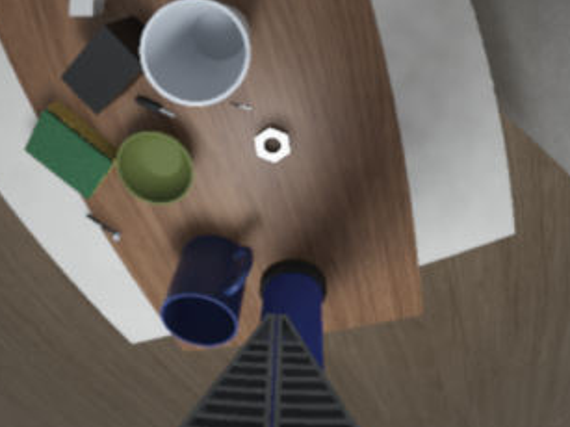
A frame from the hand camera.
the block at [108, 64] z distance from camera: 12 in
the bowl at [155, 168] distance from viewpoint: 17 in
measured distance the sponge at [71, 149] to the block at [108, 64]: 5 in
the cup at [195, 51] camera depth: 14 in
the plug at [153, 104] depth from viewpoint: 15 in
